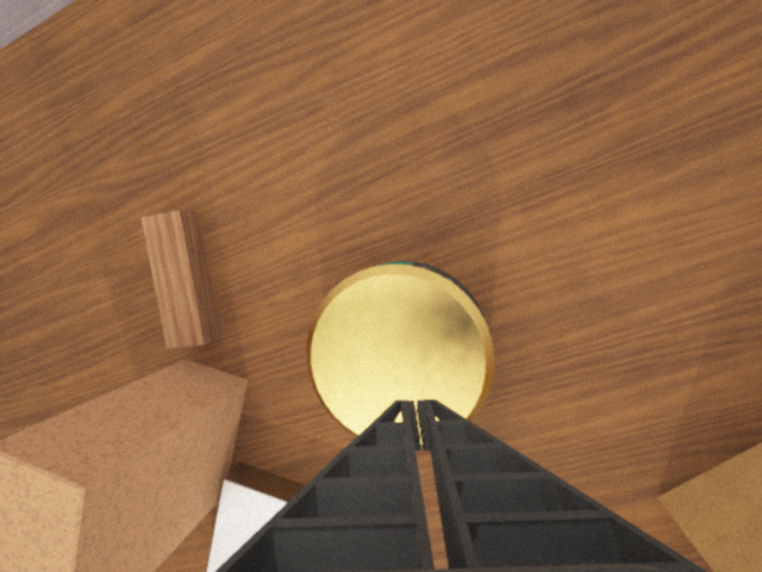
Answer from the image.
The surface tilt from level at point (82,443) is 90°.
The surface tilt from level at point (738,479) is 90°.
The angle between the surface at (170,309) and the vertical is 90°.
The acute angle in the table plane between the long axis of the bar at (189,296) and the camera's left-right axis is 82°.
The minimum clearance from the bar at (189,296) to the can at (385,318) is 64 millimetres.
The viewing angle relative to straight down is 13°.
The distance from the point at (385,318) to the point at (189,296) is 111 millimetres.
